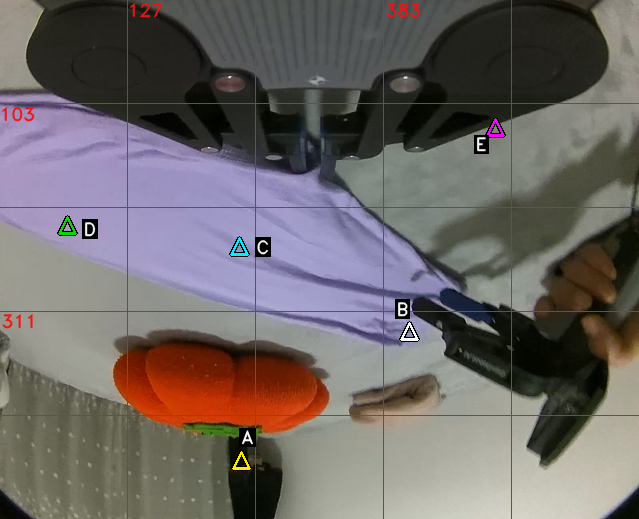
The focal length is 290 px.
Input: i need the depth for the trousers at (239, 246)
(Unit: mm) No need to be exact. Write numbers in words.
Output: two hundred thirteen millimetres
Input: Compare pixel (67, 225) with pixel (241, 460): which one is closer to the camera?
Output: pixel (67, 225)
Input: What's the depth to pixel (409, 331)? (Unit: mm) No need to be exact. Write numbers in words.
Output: three hundred thirty-two millimetres
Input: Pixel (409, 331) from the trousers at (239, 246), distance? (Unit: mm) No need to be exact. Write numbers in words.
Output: two hundred twenty-nine millimetres
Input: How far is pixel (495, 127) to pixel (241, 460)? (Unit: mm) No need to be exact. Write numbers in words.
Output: two thousand seven hundred seven millimetres
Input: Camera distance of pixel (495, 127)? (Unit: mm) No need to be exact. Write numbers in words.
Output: one hundred fifty-two millimetres
